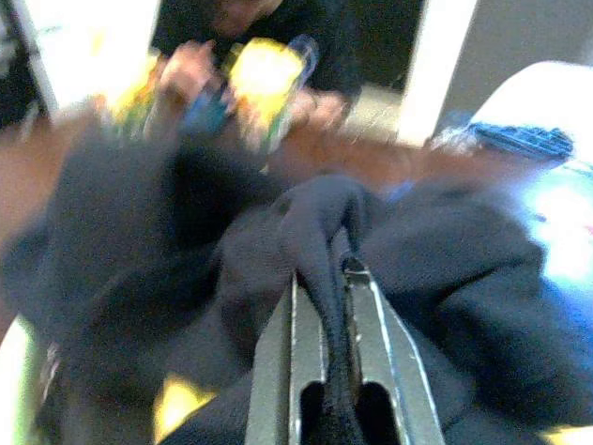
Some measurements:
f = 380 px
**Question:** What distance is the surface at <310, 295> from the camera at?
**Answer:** That's 8.1 centimetres.

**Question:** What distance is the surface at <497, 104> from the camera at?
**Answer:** That's 88.9 centimetres.

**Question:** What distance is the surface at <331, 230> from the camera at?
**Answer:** That's 9.8 centimetres.

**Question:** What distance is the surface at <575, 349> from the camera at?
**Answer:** That's 9.8 centimetres.

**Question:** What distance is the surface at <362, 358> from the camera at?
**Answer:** That's 6.8 centimetres.

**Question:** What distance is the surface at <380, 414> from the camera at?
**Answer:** That's 6.4 centimetres.

